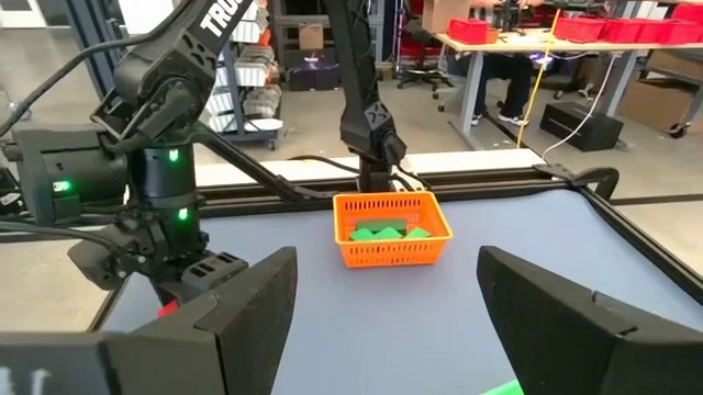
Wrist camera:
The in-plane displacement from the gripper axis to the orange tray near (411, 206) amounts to 7.7 cm to the right and 14.7 cm down.
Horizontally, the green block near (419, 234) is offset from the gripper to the right.
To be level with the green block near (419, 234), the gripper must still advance 34.2 cm.
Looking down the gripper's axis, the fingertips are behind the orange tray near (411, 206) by 40.9 cm.
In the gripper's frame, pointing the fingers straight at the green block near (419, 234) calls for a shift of 7.8 cm to the right and 16.0 cm down.
